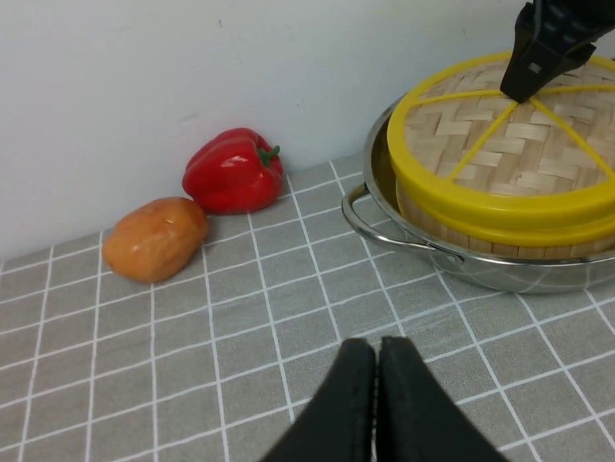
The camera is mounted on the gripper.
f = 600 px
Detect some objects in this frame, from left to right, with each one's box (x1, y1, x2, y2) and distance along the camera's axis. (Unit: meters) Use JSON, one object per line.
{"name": "brown potato", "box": [101, 197, 208, 283], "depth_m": 0.496}
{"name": "red bell pepper", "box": [182, 128, 284, 214], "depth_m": 0.537}

